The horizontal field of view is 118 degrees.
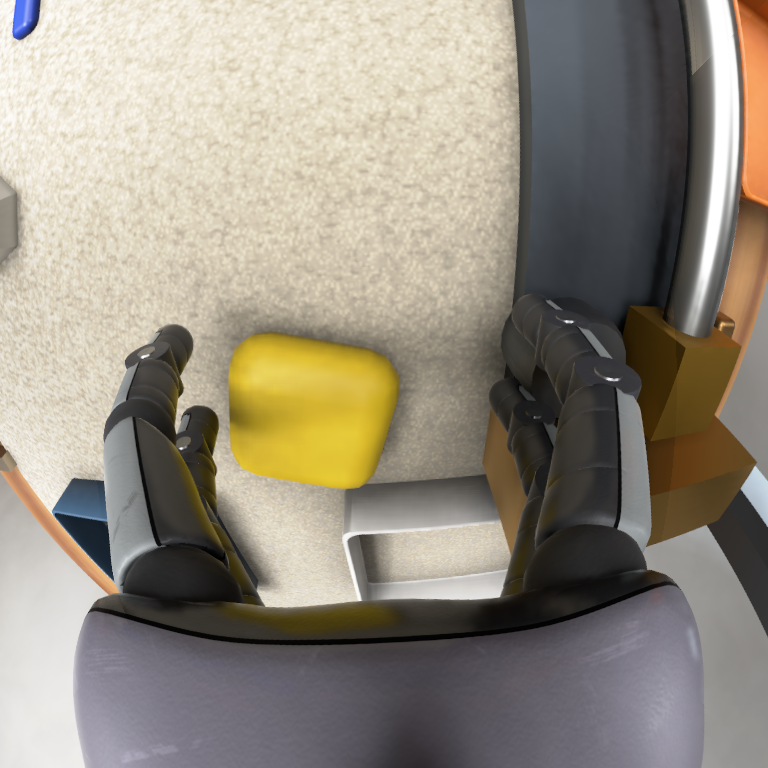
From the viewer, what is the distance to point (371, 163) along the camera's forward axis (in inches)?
4.75

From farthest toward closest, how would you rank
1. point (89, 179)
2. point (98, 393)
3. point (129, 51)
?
point (98, 393), point (89, 179), point (129, 51)

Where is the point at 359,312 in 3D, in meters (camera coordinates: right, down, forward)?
(-0.010, -0.030, 0.153)

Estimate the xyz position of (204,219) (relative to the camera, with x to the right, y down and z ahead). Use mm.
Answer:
(-72, -66, 127)

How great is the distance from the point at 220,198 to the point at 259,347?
0.06 meters

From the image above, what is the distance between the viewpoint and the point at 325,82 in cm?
10.2

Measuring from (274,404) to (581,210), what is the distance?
143mm

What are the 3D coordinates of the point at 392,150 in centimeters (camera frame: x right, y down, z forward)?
(0.3, -8.5, 11.8)

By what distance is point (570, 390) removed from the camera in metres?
0.08

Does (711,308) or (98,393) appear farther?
(98,393)

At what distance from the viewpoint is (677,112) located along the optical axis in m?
0.09

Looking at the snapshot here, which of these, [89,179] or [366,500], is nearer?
[89,179]

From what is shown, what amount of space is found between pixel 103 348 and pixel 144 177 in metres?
0.09

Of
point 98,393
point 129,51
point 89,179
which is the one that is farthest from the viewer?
point 98,393

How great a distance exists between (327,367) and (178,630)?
0.12 meters

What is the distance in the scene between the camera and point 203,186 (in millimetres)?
120

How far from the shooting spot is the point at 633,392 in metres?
0.07

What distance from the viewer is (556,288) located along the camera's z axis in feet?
0.45

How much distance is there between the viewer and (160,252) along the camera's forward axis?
0.435 ft

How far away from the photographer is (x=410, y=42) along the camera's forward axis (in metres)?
0.09

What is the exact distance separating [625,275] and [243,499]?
24.1 cm

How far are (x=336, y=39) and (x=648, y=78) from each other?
0.402 ft

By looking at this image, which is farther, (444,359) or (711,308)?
(444,359)
